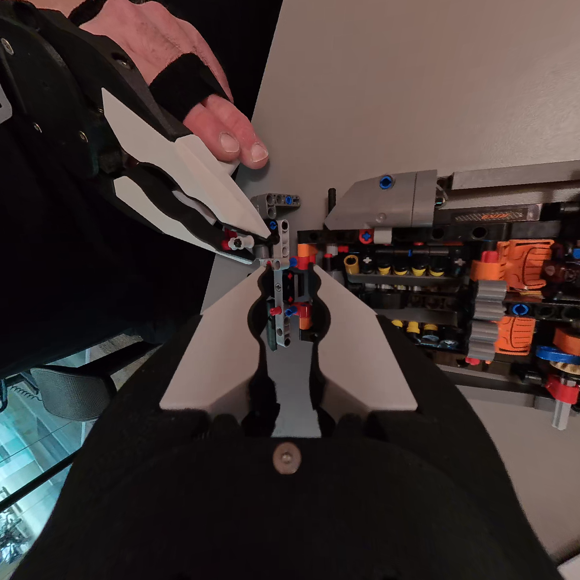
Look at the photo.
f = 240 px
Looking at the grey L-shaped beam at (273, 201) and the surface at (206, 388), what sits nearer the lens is the surface at (206, 388).
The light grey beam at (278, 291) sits 16 cm from the camera.
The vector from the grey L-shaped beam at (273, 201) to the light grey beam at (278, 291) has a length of 6 cm.
